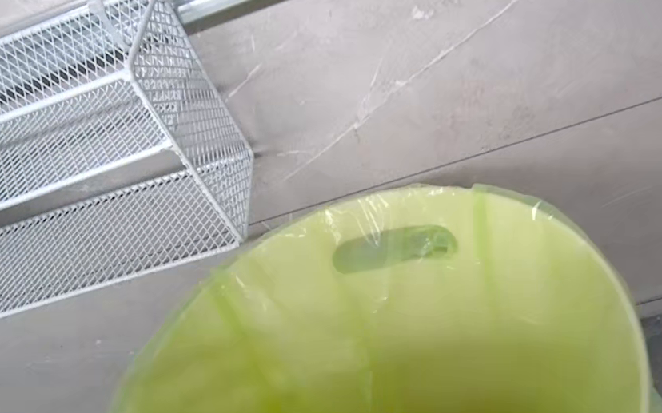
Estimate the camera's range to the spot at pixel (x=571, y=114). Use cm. 44.2 cm
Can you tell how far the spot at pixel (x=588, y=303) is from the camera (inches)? 10.1 in
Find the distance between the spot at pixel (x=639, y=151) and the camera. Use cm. 45.5 cm
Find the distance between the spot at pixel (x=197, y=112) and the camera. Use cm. 38.5 cm
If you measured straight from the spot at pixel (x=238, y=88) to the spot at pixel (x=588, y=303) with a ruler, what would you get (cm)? 30.4 cm
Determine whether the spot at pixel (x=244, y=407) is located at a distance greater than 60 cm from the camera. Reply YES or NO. NO
